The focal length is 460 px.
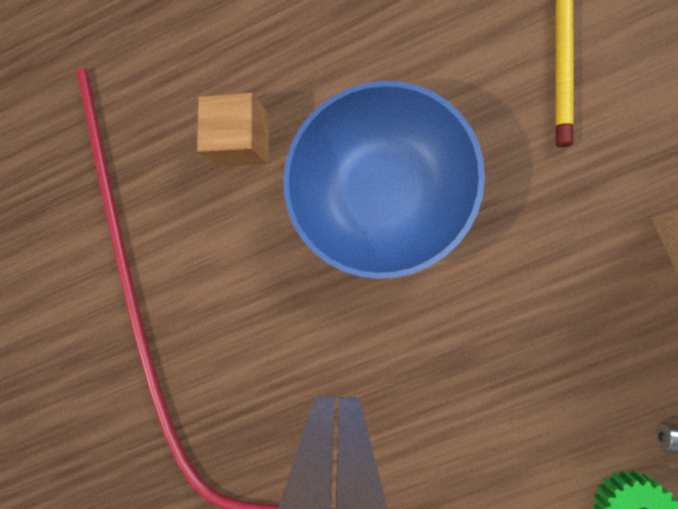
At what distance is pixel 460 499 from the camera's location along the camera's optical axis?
252 mm

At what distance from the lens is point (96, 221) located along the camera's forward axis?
11.83 inches

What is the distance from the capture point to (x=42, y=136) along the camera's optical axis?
1.024 feet

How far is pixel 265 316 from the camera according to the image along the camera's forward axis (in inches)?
10.92

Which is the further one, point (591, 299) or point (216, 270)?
point (216, 270)

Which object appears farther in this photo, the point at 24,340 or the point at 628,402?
the point at 24,340

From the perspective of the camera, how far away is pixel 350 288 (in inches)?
10.66

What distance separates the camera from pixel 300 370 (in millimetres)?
271

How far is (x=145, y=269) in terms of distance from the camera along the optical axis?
29.2cm

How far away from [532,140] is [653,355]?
13.3 cm

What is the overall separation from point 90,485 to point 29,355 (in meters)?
0.09

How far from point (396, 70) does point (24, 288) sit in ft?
0.92

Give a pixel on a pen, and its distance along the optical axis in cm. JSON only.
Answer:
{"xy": [564, 73], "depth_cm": 25.3}

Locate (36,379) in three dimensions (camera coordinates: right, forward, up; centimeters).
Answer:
(-19.8, 29.8, -8.2)

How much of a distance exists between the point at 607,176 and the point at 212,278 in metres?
0.24

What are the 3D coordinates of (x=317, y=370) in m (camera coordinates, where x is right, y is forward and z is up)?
(-0.013, 0.270, -0.069)

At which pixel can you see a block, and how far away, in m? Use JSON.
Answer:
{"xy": [233, 129], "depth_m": 0.256}

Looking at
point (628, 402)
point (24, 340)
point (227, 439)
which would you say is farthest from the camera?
point (24, 340)

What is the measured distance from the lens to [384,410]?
0.859 ft

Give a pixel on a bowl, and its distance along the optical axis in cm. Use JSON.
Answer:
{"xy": [383, 179], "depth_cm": 26.9}
